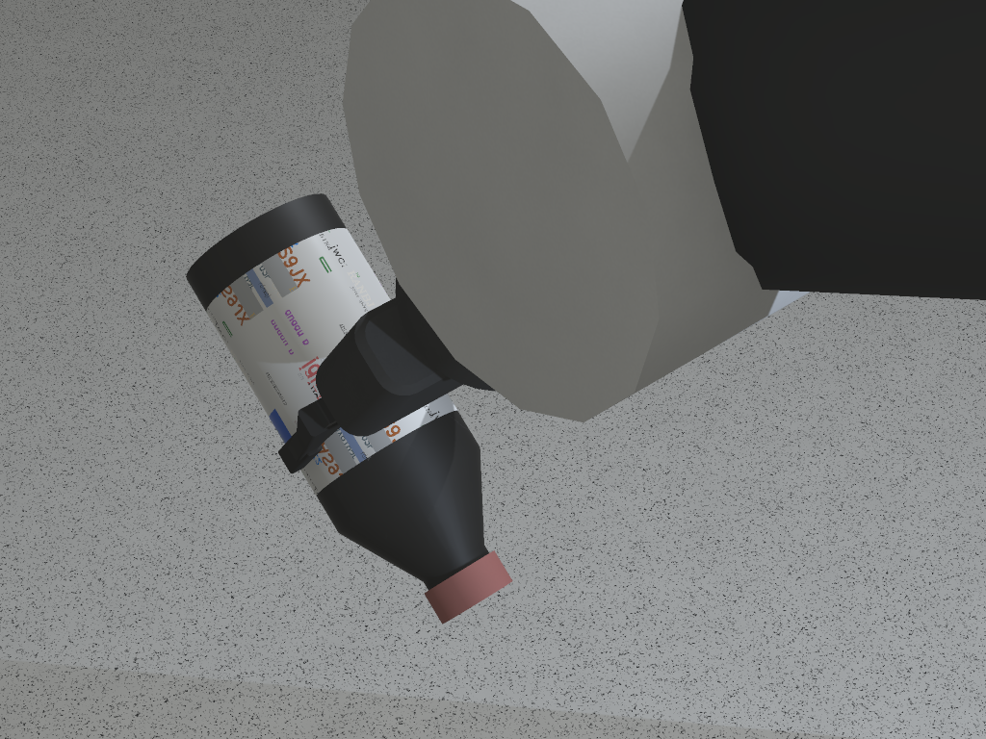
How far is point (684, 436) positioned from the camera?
1.98m

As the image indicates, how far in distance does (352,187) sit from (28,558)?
0.73m

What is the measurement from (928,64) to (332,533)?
5.153 feet

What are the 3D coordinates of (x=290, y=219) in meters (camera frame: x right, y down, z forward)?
(-0.072, -0.053, 0.648)

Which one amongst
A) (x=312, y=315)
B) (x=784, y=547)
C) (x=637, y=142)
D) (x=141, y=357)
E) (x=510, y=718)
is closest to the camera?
(x=637, y=142)

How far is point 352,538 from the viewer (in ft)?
2.15

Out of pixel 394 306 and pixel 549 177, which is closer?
pixel 549 177

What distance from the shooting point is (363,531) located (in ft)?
2.12

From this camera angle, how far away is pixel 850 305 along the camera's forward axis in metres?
2.16

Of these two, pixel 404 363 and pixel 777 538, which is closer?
pixel 404 363

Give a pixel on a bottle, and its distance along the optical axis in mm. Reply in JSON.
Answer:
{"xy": [386, 475], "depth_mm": 635}

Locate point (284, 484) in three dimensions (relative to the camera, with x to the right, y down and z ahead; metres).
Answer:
(-0.220, 0.121, 1.916)

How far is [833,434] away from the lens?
1979 mm

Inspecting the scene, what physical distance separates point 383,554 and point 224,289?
4.37 inches

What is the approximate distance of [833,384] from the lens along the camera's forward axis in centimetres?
204.5

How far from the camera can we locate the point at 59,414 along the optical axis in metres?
2.00

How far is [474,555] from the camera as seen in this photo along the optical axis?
651mm

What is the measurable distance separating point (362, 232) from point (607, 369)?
1.89 metres
